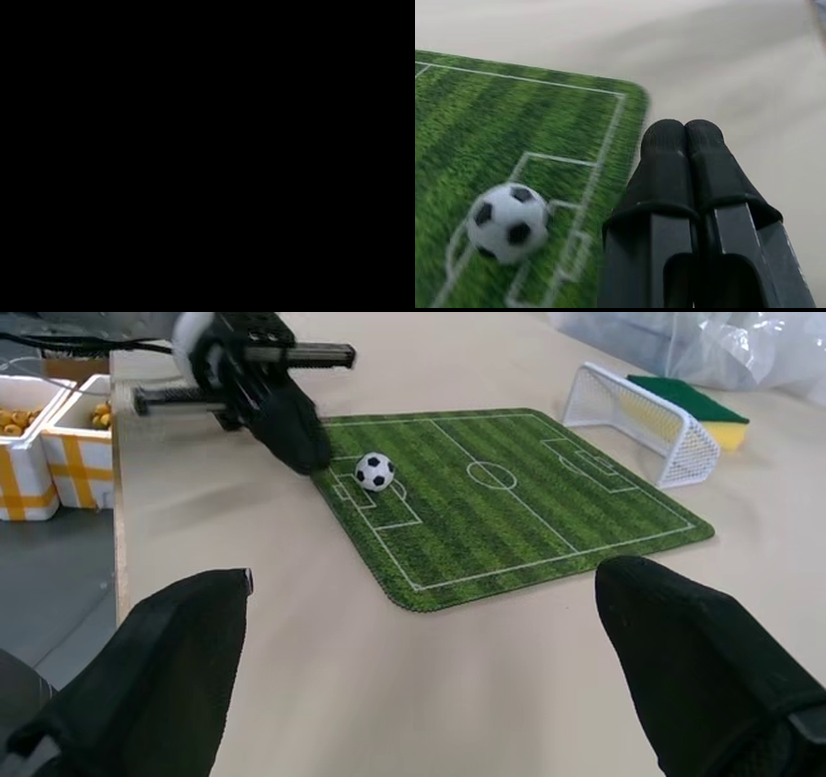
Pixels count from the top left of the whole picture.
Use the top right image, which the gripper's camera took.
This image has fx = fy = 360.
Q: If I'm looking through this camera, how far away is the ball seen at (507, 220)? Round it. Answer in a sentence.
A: The depth of the ball seen at (507, 220) is 0.11 metres.
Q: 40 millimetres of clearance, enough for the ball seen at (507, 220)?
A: yes
